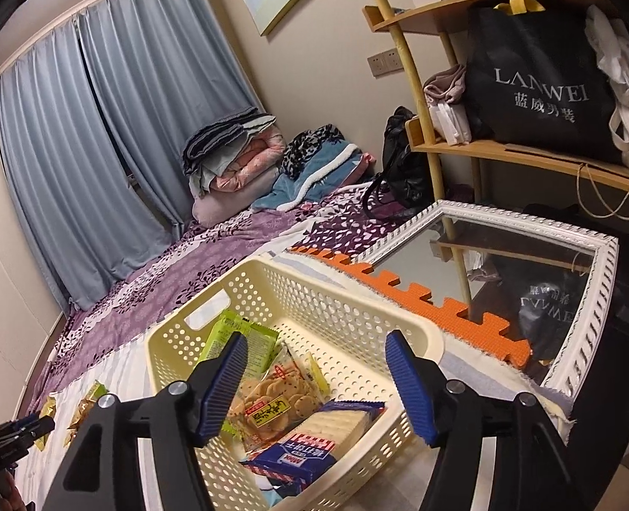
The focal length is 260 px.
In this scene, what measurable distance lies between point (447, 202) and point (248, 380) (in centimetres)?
52.5

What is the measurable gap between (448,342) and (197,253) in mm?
1160

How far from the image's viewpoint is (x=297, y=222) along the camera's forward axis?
98.2cm

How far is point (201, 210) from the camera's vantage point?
137.3 cm

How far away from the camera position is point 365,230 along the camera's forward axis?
752 mm

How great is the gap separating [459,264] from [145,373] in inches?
23.23

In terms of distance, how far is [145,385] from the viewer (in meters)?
0.36

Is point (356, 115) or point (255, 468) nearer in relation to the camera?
point (255, 468)

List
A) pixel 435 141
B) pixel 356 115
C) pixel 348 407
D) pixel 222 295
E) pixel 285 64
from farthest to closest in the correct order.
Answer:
pixel 285 64 → pixel 356 115 → pixel 435 141 → pixel 222 295 → pixel 348 407

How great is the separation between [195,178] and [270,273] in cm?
123.0

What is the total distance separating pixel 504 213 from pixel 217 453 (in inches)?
21.69

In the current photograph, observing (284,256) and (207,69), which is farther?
(207,69)

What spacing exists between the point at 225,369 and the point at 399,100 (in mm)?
1024

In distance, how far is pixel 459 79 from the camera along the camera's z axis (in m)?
0.42

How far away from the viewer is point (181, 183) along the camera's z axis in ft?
4.99

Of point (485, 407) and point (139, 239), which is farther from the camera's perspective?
point (139, 239)

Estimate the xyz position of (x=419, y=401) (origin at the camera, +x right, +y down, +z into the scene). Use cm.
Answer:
(3.4, 4.7, 7.0)

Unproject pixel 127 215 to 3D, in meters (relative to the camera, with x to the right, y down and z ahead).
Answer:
(-1.141, -0.259, 1.306)

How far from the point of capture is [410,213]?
67.8 centimetres

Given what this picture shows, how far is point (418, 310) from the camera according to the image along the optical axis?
0.976 ft

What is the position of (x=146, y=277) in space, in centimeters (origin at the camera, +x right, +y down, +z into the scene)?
(-89.3, 10.7, 119.4)

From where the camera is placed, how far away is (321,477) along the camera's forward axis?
94 millimetres

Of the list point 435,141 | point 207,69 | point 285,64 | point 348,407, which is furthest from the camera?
point 207,69
